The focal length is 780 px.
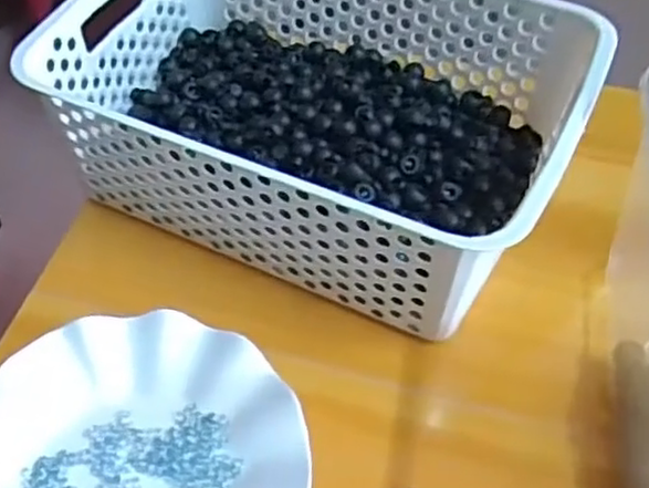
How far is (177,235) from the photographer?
19.83 inches

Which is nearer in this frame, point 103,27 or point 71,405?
point 71,405

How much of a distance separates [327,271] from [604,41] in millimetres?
202

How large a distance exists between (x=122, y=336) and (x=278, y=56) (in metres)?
0.234

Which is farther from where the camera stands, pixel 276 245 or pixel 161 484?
pixel 276 245

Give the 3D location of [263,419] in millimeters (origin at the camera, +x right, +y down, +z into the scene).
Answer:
(-33, 95, 415)

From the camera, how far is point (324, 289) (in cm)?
47.0

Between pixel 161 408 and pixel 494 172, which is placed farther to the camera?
pixel 494 172

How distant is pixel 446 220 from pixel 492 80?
0.399 ft

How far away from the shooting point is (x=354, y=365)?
455 millimetres

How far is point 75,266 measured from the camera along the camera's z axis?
491 mm

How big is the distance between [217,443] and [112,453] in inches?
2.25

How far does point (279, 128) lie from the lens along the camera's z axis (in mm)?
501

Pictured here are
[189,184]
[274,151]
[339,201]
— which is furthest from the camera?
[274,151]

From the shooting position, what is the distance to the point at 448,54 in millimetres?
538

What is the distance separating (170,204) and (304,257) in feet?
0.305

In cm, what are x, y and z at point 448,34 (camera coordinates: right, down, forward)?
(8.1, -13.8, 53.1)

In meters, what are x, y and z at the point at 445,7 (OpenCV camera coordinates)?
(0.077, -0.152, 0.520)

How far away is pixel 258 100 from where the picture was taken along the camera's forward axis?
0.528 m

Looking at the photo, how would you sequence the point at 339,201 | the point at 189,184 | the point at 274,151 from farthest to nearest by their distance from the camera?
the point at 274,151, the point at 189,184, the point at 339,201

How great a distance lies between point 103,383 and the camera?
0.429m

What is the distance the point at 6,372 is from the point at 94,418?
5.5cm

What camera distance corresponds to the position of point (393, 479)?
41.3cm
